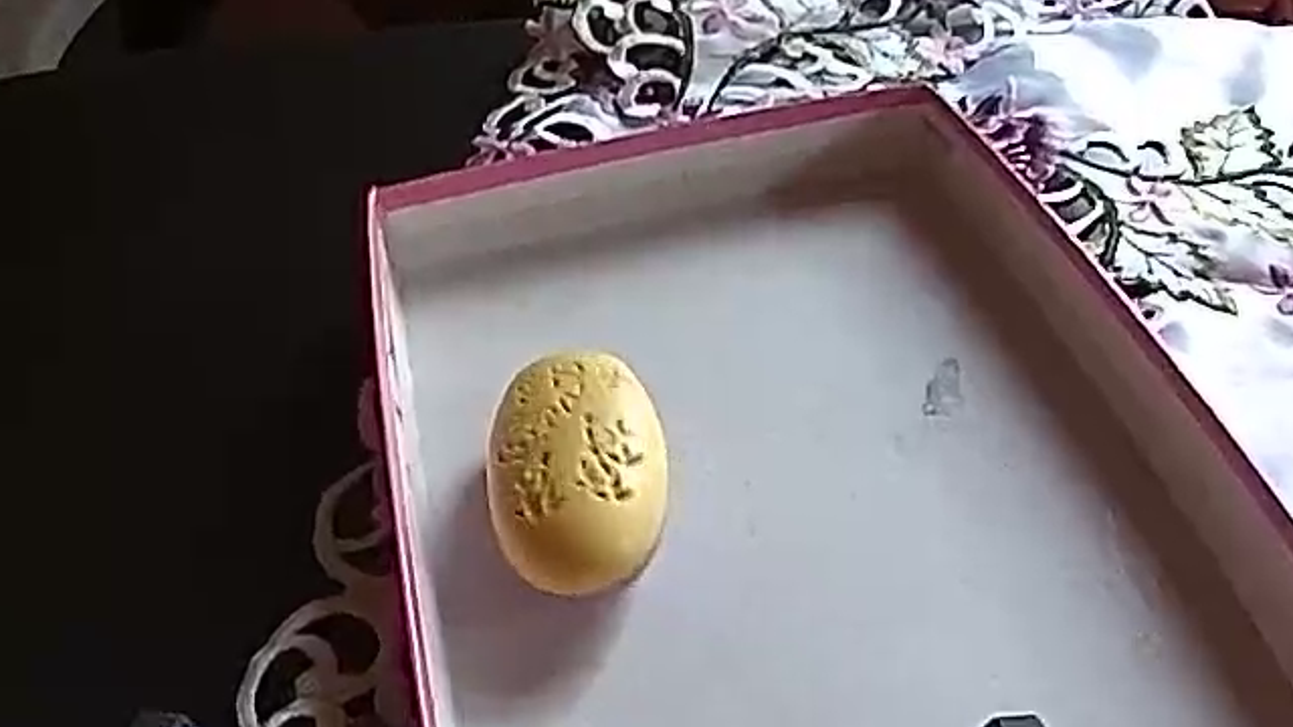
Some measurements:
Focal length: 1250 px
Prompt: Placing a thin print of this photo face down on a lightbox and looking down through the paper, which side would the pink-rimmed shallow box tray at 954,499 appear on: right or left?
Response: left

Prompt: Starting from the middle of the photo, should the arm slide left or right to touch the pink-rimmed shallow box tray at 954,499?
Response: right

